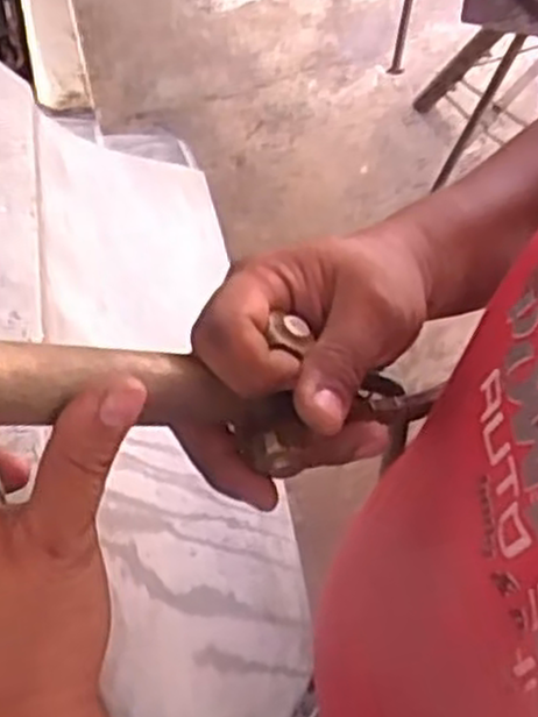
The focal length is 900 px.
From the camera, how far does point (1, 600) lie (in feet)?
0.986

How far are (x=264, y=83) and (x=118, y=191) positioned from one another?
1225mm

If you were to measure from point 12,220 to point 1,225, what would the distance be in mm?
11

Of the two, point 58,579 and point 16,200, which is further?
point 16,200

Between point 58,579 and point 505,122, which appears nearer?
point 58,579

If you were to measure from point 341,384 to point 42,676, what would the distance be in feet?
0.483

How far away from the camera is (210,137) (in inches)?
70.38

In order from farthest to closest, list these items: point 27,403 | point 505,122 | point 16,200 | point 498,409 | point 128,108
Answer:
point 128,108, point 505,122, point 16,200, point 498,409, point 27,403

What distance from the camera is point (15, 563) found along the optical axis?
1.002 ft

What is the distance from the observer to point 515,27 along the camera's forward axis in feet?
4.570

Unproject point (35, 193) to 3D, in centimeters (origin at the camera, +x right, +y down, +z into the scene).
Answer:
(-13.7, -9.7, 52.8)

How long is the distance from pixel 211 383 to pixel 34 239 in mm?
197

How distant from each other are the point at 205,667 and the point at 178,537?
0.277 ft

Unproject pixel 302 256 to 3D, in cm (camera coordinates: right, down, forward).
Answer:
(1.4, -4.4, 38.4)

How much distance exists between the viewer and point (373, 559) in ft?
1.422

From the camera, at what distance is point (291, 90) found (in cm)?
181.9

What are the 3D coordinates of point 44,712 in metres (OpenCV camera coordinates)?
(-0.071, 0.111, 0.299)

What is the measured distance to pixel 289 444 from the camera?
0.366 m

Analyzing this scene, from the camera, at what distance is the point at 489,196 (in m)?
0.466

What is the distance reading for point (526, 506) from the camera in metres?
0.313

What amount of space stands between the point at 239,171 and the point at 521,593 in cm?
151.7

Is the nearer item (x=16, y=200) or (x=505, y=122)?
(x=16, y=200)

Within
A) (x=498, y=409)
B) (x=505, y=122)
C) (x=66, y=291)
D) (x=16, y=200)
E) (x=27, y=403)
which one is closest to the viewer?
(x=27, y=403)
